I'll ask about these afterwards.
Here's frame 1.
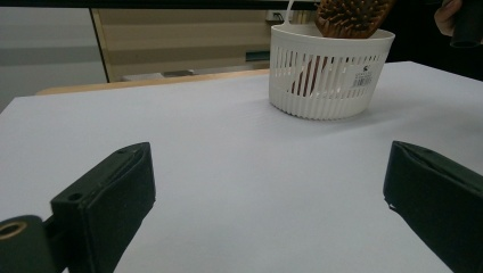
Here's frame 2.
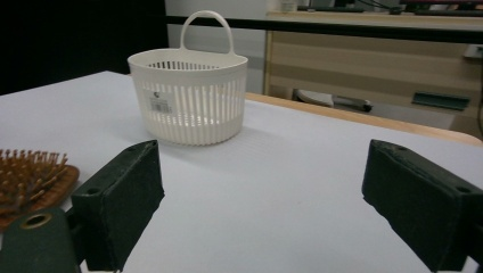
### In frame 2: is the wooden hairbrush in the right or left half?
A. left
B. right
A

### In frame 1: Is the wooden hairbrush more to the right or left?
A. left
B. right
B

